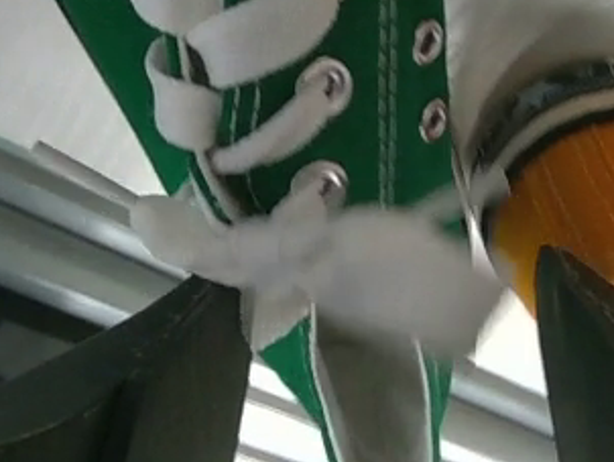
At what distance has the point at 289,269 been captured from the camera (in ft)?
0.411

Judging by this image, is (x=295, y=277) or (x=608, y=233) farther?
(x=608, y=233)

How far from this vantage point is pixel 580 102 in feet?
0.565

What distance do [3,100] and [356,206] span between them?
11.3 cm

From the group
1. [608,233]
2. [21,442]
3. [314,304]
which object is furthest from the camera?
[608,233]

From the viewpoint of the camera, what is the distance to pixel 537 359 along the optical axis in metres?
0.269

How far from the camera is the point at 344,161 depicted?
0.128 m

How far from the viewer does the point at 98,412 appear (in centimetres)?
7.9

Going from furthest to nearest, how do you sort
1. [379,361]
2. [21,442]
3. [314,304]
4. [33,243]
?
1. [33,243]
2. [379,361]
3. [314,304]
4. [21,442]

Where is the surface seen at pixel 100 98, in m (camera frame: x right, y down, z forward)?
(-0.051, -0.033, 0.201)

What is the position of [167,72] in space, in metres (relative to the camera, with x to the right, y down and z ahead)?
(-0.020, -0.024, 0.118)

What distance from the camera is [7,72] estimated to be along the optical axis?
7.72 inches

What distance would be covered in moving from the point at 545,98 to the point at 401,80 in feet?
0.200

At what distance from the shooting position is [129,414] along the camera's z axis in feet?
0.279

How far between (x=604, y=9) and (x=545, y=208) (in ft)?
0.177

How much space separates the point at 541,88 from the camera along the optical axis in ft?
0.600

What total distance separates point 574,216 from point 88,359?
0.337ft

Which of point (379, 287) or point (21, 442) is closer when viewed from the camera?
point (21, 442)

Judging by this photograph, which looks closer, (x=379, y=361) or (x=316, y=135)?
(x=316, y=135)

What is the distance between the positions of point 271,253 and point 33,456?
0.206 ft

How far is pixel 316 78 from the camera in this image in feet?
0.382

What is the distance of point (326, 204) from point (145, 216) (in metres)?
0.029

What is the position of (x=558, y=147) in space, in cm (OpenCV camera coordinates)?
(5.5, -1.8, 16.9)
